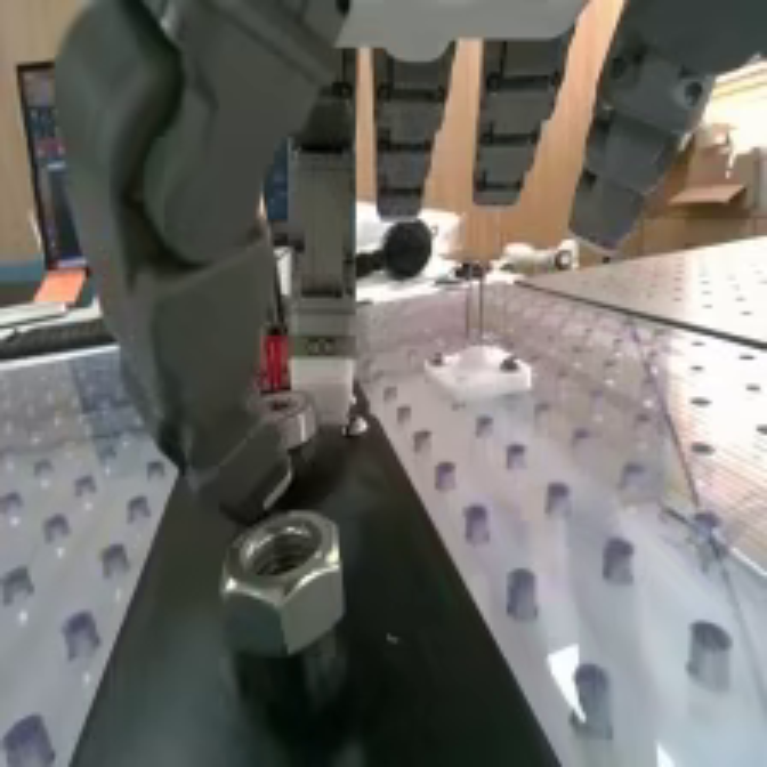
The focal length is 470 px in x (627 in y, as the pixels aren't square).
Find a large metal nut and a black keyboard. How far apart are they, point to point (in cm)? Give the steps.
Large metal nut: pixel (282, 580), depth ~ 7.0 cm
Black keyboard: pixel (70, 337), depth ~ 80.0 cm
Gap across the image ~ 53.7 cm
Depth gap = 80.0 - 7.0 = 73.0 cm
Straight-line distance = sqrt(gap across the image**2 + depth gap**2) = sqrt(53.7**2 + 73.0**2) = 90.6 cm
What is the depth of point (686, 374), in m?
0.193
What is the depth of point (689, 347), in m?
0.221
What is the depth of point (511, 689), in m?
0.072
